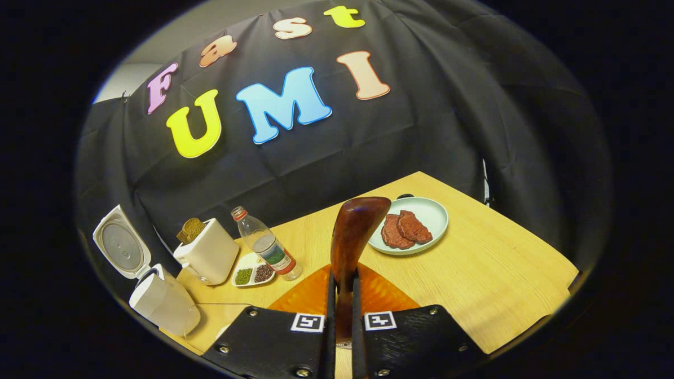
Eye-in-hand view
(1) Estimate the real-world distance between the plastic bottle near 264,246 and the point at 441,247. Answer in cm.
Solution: 35.3 cm
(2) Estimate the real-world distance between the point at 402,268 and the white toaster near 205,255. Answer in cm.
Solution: 51.0 cm
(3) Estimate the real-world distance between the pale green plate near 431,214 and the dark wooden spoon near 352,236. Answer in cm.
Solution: 36.6 cm
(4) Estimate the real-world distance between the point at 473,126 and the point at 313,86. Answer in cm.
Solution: 66.6 cm
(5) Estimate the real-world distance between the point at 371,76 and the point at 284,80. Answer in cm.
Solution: 36.9 cm
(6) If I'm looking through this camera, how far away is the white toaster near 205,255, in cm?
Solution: 38.2 cm
